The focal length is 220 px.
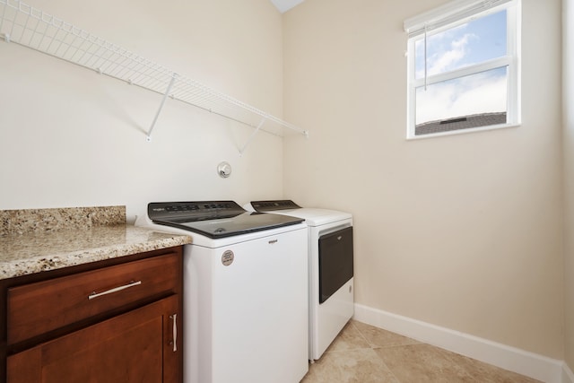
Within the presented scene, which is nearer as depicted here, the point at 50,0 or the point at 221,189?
the point at 50,0

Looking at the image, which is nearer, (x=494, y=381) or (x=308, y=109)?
(x=494, y=381)

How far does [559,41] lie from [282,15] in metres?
2.32

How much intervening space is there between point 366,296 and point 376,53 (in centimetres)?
206

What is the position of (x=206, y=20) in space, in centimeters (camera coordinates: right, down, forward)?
(-61, -130, 171)

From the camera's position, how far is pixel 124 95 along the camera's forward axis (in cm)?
126

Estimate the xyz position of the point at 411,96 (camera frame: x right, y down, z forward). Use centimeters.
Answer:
(99, -76, 179)

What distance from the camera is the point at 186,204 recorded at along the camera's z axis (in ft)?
4.59

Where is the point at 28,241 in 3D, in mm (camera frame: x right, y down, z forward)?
(-917, 178, 797)

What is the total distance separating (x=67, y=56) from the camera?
1.06m

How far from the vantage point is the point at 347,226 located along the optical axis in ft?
6.14

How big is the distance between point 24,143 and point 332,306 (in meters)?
1.87

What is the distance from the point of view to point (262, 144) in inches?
87.5

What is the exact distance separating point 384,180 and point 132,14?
200 cm

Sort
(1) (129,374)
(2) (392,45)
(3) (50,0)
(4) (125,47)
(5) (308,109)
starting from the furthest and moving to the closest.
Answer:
(5) (308,109) → (2) (392,45) → (4) (125,47) → (3) (50,0) → (1) (129,374)

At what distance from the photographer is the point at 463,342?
5.03ft

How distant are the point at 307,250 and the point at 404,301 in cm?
101

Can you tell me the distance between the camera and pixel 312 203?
7.34ft

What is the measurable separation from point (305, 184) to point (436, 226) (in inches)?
45.7

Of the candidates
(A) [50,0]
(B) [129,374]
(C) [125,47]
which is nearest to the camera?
(B) [129,374]

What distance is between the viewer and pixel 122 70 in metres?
1.21

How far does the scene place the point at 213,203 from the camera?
157 cm

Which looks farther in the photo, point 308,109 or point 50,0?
point 308,109
